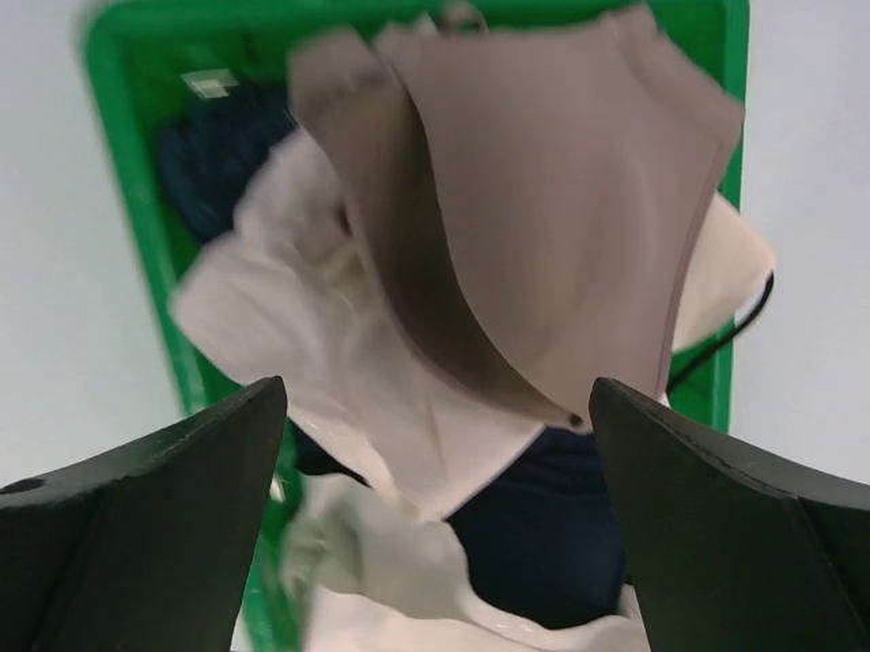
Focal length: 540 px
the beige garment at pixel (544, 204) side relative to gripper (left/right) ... right
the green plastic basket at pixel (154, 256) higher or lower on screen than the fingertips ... higher
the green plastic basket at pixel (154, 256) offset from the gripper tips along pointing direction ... 6 centimeters
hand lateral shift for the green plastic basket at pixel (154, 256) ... left 10 centimeters
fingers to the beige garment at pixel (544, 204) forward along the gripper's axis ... 7 centimeters
